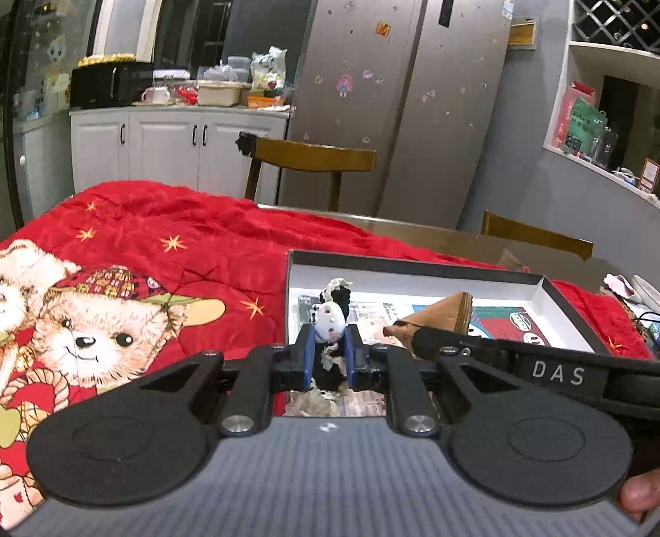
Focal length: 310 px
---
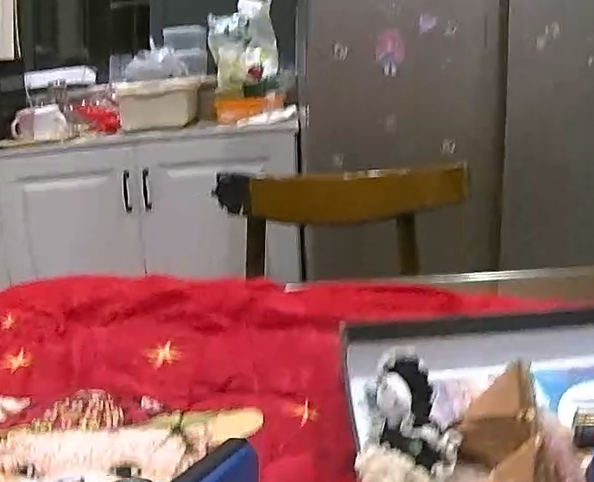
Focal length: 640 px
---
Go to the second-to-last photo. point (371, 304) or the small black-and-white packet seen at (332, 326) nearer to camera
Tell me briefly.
The small black-and-white packet seen at (332, 326) is nearer.
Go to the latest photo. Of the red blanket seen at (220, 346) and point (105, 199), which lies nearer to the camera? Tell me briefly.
It's the red blanket seen at (220, 346).
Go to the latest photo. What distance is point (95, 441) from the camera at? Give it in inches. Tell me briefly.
Looks like 13.9in.
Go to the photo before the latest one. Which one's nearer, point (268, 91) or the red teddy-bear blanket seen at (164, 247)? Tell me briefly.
The red teddy-bear blanket seen at (164, 247) is nearer the lens.
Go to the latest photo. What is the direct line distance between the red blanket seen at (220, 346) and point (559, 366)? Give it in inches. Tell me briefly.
Around 9.4in.
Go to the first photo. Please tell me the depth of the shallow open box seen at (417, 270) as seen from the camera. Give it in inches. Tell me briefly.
That's 11.5in.
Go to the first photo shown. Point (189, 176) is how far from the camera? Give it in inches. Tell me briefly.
About 60.9in.
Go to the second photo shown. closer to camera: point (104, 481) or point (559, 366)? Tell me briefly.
Point (104, 481), I think.
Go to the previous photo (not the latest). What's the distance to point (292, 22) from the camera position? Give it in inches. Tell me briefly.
Somewhere near 60.1in.
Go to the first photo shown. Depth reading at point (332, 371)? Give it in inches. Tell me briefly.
5.2in.
